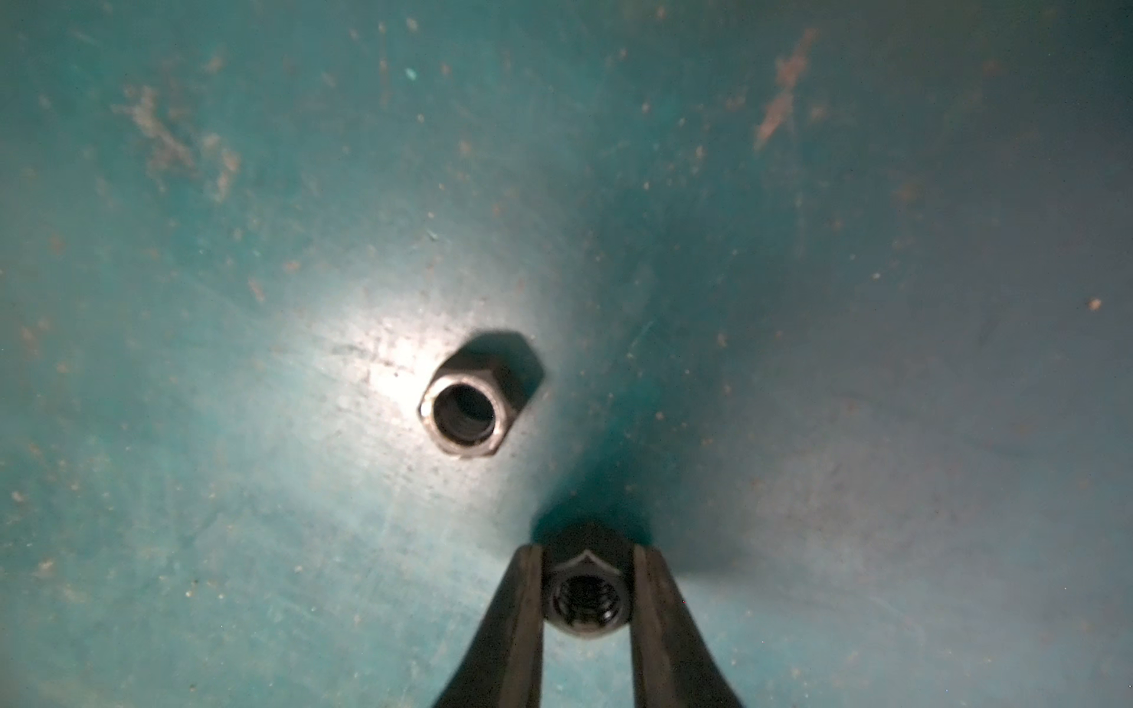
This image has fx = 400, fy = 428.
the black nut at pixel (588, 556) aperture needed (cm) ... 1.9
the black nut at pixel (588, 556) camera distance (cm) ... 8.3
